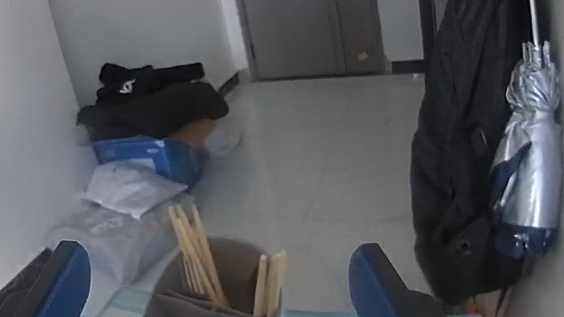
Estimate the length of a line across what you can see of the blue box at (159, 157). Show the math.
True size ≈ 40.0 cm
Edge pixels: (99, 141), (202, 169)
Size in the image = √((202 - 99)² + (169 - 141)²) = 107 px
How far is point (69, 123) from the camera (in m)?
1.421
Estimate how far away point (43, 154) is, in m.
1.311
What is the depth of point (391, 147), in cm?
160.9
